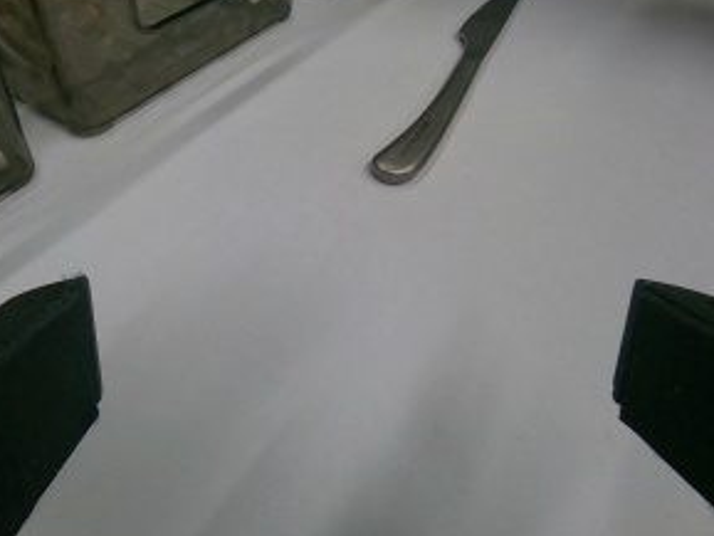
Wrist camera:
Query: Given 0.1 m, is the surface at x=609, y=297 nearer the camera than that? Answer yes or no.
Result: no
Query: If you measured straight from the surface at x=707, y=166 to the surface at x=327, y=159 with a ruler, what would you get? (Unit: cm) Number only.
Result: 17.8
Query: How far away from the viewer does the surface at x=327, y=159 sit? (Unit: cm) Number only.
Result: 22.4
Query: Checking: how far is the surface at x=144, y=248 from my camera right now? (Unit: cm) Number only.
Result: 18.0
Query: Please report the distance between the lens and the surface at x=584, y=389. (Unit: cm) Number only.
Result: 17.3
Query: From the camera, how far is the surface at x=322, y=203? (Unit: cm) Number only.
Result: 20.7
